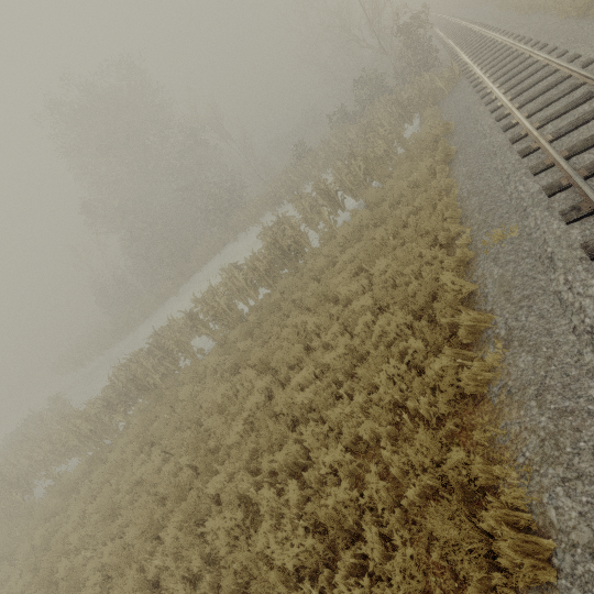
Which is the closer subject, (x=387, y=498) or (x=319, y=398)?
(x=387, y=498)

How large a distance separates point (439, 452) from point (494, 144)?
8.43 meters

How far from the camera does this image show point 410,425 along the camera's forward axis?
571cm

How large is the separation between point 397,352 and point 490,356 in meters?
1.90

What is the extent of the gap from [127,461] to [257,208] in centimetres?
2193

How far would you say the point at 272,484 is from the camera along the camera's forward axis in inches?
283

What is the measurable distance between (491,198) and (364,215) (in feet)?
18.0

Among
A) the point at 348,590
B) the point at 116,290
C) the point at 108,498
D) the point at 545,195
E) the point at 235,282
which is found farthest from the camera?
the point at 116,290

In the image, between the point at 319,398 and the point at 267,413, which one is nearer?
the point at 319,398

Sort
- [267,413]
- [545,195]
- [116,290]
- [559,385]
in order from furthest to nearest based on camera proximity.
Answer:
[116,290]
[267,413]
[545,195]
[559,385]

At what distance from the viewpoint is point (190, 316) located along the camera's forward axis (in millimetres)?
15773

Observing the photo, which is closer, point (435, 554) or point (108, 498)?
point (435, 554)

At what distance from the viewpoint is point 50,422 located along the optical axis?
67.6 ft

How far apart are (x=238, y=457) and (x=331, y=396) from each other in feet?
9.33

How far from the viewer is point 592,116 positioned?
23.1ft

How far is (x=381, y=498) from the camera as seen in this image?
5.16 m

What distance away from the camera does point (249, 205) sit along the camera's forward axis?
3108 centimetres

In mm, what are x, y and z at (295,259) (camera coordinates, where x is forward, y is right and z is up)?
(14821, -58, 1639)

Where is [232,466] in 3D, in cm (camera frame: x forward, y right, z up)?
(789, -139, -366)

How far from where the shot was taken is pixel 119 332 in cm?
3313

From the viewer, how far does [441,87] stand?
16287 mm

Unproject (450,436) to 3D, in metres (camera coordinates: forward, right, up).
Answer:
(5.30, 2.29, -2.05)
